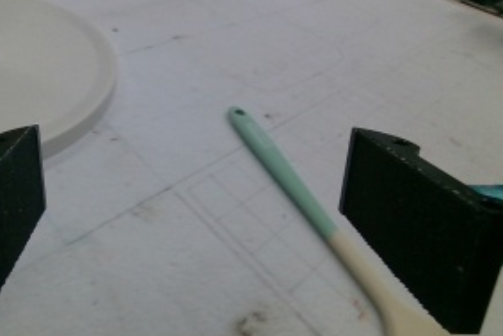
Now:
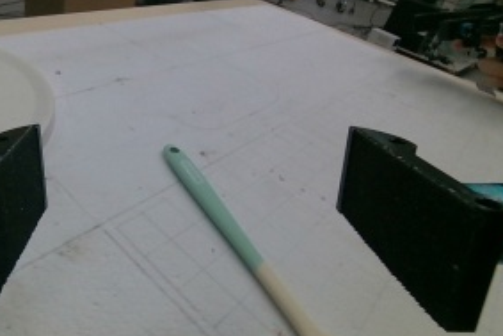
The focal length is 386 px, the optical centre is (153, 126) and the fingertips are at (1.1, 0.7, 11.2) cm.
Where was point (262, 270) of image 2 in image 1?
[336, 238]
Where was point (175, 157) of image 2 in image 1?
[240, 119]
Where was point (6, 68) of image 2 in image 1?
[65, 26]
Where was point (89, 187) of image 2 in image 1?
[157, 149]
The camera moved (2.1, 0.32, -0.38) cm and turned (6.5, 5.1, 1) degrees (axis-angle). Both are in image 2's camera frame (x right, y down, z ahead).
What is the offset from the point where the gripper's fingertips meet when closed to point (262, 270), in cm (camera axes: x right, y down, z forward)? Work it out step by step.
Match in image 1: (336, 238)
Lens distortion: small
Without the rotation = (336, 238) rotated by (-6.5, -5.1, -1) degrees = (304, 279)
Shift in x = 304 − 262 = 42 px
Pixels from centre = 304 − 153 = 151 px
Depth = (focal length × move right − pixels from centre × move ahead) ÷ shift = (386 × 2.1 − 151 × (-0.38)) ÷ 42 = (810.6 − (-57.38)) ÷ 42 = 867.98 ÷ 42 = 20.7 cm
Right of the camera = (x − centre x) × depth ÷ focal length = (262 − 153) × 20.7 ÷ 386 = 5.8 cm
Down from the camera = (y − centre y) × depth ÷ focal length = (270 − 126) × 20.7 ÷ 386 = 7.7 cm
From the fingertips = (right, down, depth) − fingertips = (5.8, 7.7, 20.7) − (1.1, 0.7, 11.2) = (4.7, 7.0, 9.5) cm
Between the fingers? no
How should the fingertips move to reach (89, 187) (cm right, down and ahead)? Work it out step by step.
Match in image 1: (157, 149)
Lens distortion: small
Without the rotation = (157, 149) rotated by (-6.5, -5.1, -1) degrees = (123, 194)
Shift in x = 123 − 89 = 34 px
Pixels from centre = 123 − 153 = -30 px
Depth = (focal length × move right − pixels from centre × move ahead) ÷ shift = (386 × 2.1 − (-30) × (-0.38)) ÷ 34 = (810.6 − 11.4) ÷ 34 = 799.2 ÷ 34 = 23.5 cm
Right of the camera = (x − centre x) × depth ÷ focal length = (89 − 153) × 23.5 ÷ 386 = -3.9 cm
Down from the camera = (y − centre y) × depth ÷ focal length = (187 − 126) × 23.5 ÷ 386 = 3.7 cm
From the fingertips = (right, down, depth) − fingertips = (-3.9, 3.7, 23.5) − (1.1, 0.7, 11.2) = (-5.0, 3.0, 12.3) cm
Between the fingers? no
